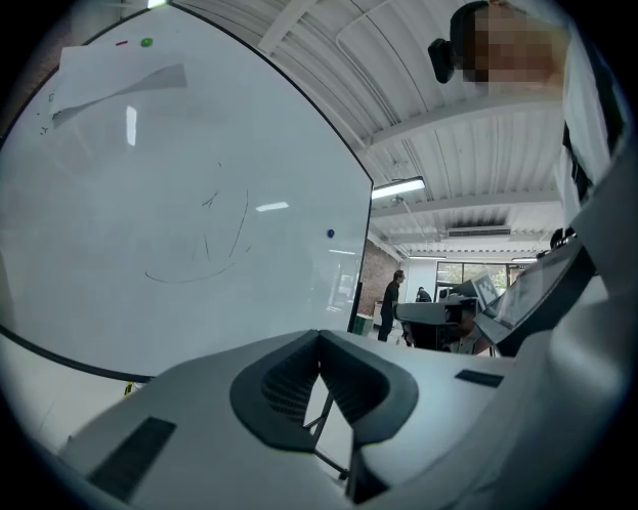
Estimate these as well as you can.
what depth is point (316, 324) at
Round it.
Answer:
0.54 m
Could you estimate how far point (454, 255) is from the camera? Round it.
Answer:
4.00 m
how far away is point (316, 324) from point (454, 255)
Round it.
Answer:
5.51 m
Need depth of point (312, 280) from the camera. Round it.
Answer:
0.52 m
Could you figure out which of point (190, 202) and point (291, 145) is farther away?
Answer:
Point (291, 145)
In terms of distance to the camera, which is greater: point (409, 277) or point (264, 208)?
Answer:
Point (409, 277)
